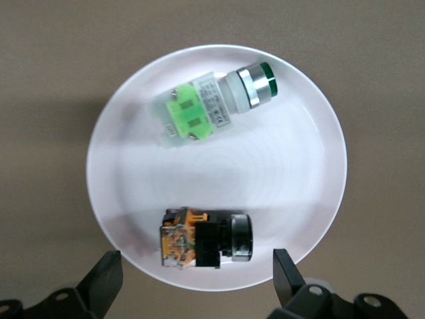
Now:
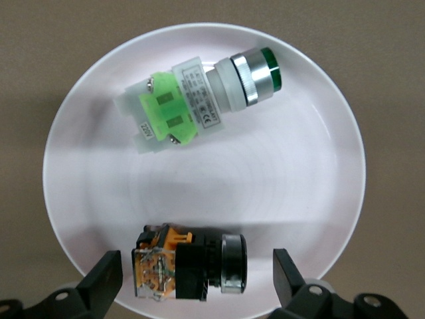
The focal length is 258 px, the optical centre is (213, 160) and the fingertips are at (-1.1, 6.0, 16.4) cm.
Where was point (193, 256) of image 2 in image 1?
[208, 231]
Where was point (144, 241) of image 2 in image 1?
[168, 221]
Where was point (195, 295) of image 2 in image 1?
[211, 263]
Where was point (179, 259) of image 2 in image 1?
[198, 234]
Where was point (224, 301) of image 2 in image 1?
[235, 267]
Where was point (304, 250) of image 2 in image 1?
[299, 227]
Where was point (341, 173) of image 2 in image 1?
[328, 162]
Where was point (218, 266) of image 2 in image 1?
[229, 239]
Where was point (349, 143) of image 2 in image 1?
[333, 137]
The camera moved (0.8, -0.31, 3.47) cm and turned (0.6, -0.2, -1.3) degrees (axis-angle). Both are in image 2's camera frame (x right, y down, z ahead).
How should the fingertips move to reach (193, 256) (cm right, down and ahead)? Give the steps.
In image 1: (208, 231)
Lens distortion: small
Corrected for the turn = (208, 231) rotated by (-0.6, 0.2, 1.3) degrees = (207, 234)
Parallax in y = 234 − 256 = -22 px
Pixels from centre = 234 − 160 = 74 px
Depth = (focal length × move down − pixels from centre × move ahead) / parallax = (258 × (-0.31) − 74 × 3.47) / (-22) = (-79.98 − 256.78) / (-22) = -336.76 / (-22) = 15.3 cm
Right of the camera = (x − centre x) × depth / focal length = (193 − 213) × 15.3 / 258 = -1.2 cm
Down from the camera = (y − centre y) × depth / focal length = (256 − 160) × 15.3 / 258 = 5.7 cm
Offset = (right, down, depth) − fingertips = (-1.2, 5.7, 15.3) − (-1.1, 6.0, 16.4) = (-0.1, -0.3, -1.1) cm
Between the fingers? yes
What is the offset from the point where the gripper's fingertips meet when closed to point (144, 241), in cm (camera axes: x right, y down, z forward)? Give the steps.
In image 1: (168, 221)
Lens distortion: small
Corrected for the turn = (168, 221) rotated by (-0.6, 0.2, 1.3) degrees = (167, 223)
Parallax in x = 167 − 144 = 23 px
Pixels from centre = 167 − 213 = -46 px
Depth = (focal length × move right − pixels from centre × move ahead) / parallax = (258 × 0.8 − (-46) × 3.47) / 23 = (206.4 − (-159.62)) / 23 = 366.02 / 23 = 15.9 cm
Right of the camera = (x − centre x) × depth / focal length = (144 − 213) × 15.9 / 258 = -4.3 cm
Down from the camera = (y − centre y) × depth / focal length = (241 − 160) × 15.9 / 258 = 5.0 cm
Offset = (right, down, depth) − fingertips = (-4.3, 5.0, 15.9) − (-1.1, 6.0, 16.4) = (-3.2, -1.0, -0.5) cm
Between the fingers? maybe
